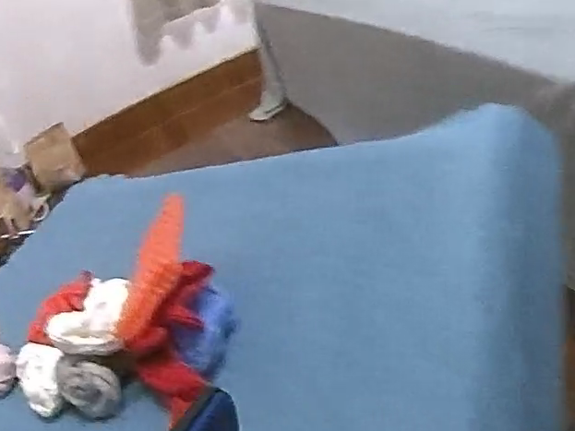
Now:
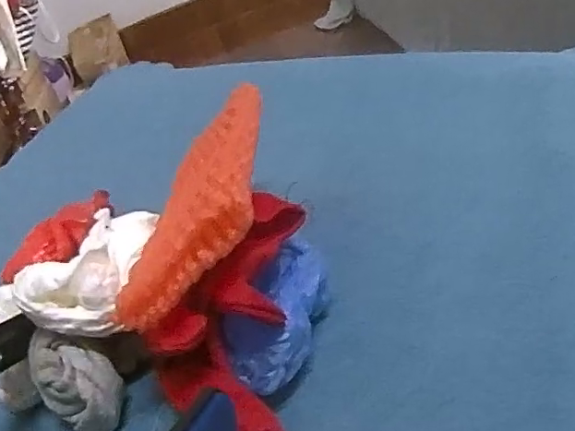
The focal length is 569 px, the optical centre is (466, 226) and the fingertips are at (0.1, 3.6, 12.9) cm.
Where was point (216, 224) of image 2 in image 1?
[163, 275]
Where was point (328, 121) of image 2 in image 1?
[233, 213]
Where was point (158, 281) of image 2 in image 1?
[137, 309]
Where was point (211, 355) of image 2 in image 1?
[168, 352]
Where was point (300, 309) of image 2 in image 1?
[215, 323]
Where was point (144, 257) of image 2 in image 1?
[127, 302]
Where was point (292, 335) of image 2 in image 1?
[210, 336]
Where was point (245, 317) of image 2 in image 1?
[184, 326]
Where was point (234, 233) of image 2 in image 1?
[173, 278]
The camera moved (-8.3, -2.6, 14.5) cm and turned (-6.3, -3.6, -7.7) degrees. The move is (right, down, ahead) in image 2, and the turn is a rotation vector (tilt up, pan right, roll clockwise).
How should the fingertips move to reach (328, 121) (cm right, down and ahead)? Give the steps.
In image 1: (233, 213)
Lens distortion: too large to triangulate
Depth ≈ 36.0 cm
Right of the camera ≈ -9.0 cm
Down from the camera ≈ -6.9 cm
From the fingertips = (right, down, depth) - fingertips = (-9.0, -6.9, 36.0) - (0.1, 3.6, 12.9) = (-9.1, -10.5, 23.1) cm
Would closing now pinch that exact spot? no
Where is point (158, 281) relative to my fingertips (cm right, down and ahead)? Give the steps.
In image 1: (137, 309)
Lens distortion: too large to triangulate
Depth ≈ 16.4 cm
Right of the camera ≈ -10.0 cm
Down from the camera ≈ 1.8 cm
From the fingertips = (right, down, depth) - fingertips = (-10.0, 1.8, 16.4) - (0.1, 3.6, 12.9) = (-10.1, -1.8, 3.5) cm
Would closing now pinch that exact spot? no
